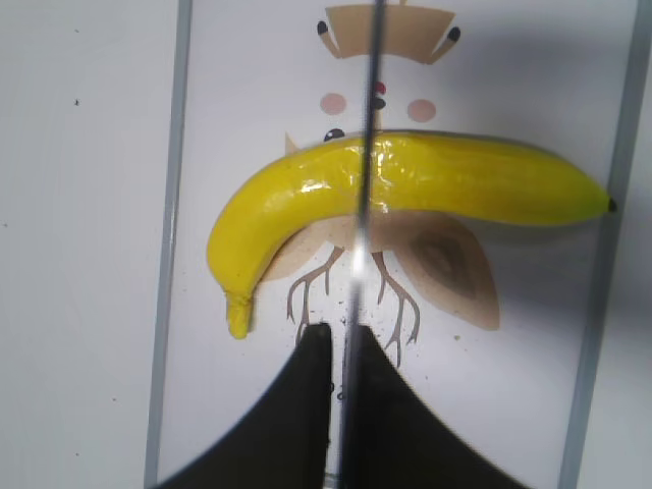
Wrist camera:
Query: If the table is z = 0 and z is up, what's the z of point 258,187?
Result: 3.3 cm
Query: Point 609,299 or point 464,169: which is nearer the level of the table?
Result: Point 609,299
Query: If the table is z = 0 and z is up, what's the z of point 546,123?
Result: 0.0 cm
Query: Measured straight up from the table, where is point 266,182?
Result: 3.3 cm
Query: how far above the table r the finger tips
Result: 13.4 cm
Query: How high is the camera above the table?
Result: 24.5 cm
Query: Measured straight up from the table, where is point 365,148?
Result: 2.5 cm
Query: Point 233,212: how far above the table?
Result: 3.5 cm
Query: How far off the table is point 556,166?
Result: 2.2 cm
